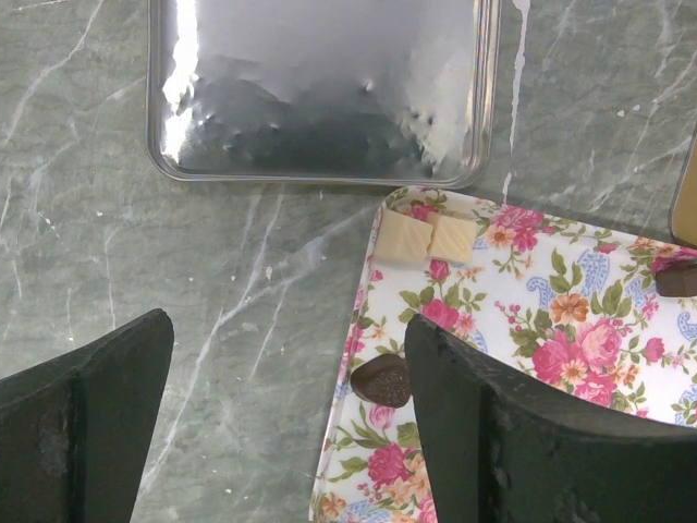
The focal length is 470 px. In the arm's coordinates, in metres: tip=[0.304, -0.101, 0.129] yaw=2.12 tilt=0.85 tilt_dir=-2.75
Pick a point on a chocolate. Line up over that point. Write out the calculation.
Chocolate: pixel (379, 380)
Going straight down, the gripper lands at: (258, 284)
Offset right in the picture ≈ 0.067 m
Offset up in the picture ≈ -0.054 m
Picture right, in the arm's axes = (cos(yaw), sin(yaw)) = (cos(2.12), sin(2.12)) = (-0.522, 0.853)
Picture up, in the arm's axes = (-sin(yaw), cos(yaw)) = (-0.853, -0.522)
Move = offset right * picture right + offset up * picture up = 0.067 * (-0.522, 0.853) + (-0.054) * (-0.853, -0.522) = (0.011, 0.085) m
Goal = tip + move = (0.304, -0.101) + (0.011, 0.085) = (0.315, -0.016) m
Distance to move = sqrt(0.011^2 + 0.085^2) = 0.086 m
Already lined up (within 0.02 m)? 0.086 >= 0.02, so no
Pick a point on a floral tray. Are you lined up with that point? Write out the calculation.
Floral tray: pixel (552, 302)
Going straight down, the gripper lands at: (258, 284)
Offset right in the picture ≈ 0.177 m
Offset up in the picture ≈ -0.012 m
Picture right, in the arm's axes = (cos(yaw), sin(yaw)) = (cos(2.12), sin(2.12)) = (-0.522, 0.853)
Picture up, in the arm's axes = (-sin(yaw), cos(yaw)) = (-0.853, -0.522)
Move = offset right * picture right + offset up * picture up = 0.177 * (-0.522, 0.853) + (-0.012) * (-0.853, -0.522) = (-0.082, 0.157) m
Goal = tip + move = (0.304, -0.101) + (-0.082, 0.157) = (0.222, 0.056) m
Distance to move = sqrt((-0.082)^2 + 0.157^2) = 0.177 m
Lined up (within 0.02 m)? 0.177 >= 0.02, so no
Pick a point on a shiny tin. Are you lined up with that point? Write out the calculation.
Shiny tin: pixel (331, 92)
Going straight down, the gripper lands at: (258, 284)
Offset right in the picture ≈ 0.039 m
Offset up in the picture ≈ 0.105 m
Picture right, in the arm's axes = (cos(yaw), sin(yaw)) = (cos(2.12), sin(2.12)) = (-0.522, 0.853)
Picture up, in the arm's axes = (-sin(yaw), cos(yaw)) = (-0.853, -0.522)
Move = offset right * picture right + offset up * picture up = 0.039 * (-0.522, 0.853) + 0.105 * (-0.853, -0.522) = (-0.110, -0.022) m
Goal = tip + move = (0.304, -0.101) + (-0.110, -0.022) = (0.194, -0.123) m
Distance to move = sqrt((-0.110)^2 + (-0.022)^2) = 0.112 m
Lined up (within 0.02 m)? 0.112 >= 0.02, so no
